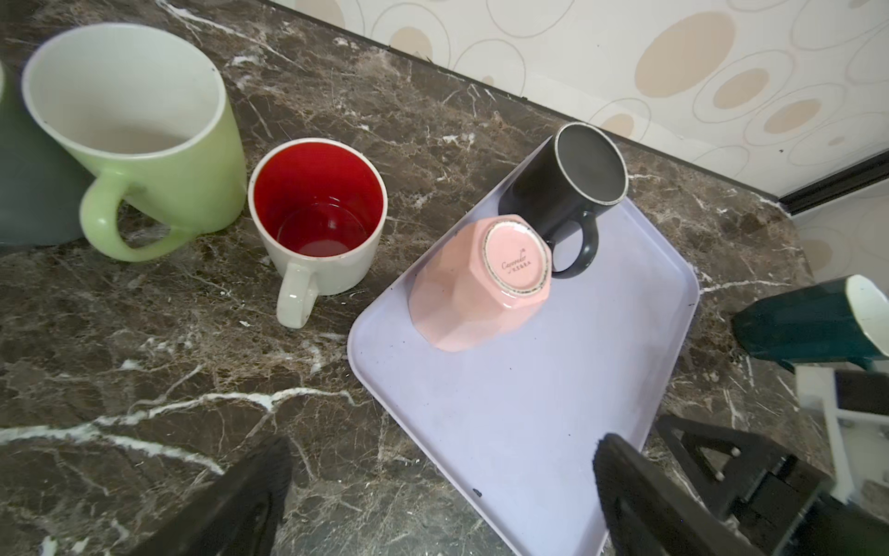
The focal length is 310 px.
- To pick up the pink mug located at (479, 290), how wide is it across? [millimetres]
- It measures about 71 millimetres.
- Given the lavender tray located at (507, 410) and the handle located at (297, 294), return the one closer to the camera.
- The handle, by the look of it.
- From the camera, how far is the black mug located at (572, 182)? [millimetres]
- It's about 256 millimetres away.
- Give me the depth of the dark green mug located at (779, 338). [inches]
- Close to 14.4 inches.
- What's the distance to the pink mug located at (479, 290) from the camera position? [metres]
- Estimated at 0.188 metres.
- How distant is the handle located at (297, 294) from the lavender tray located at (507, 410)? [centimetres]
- Just about 20.0 centimetres.
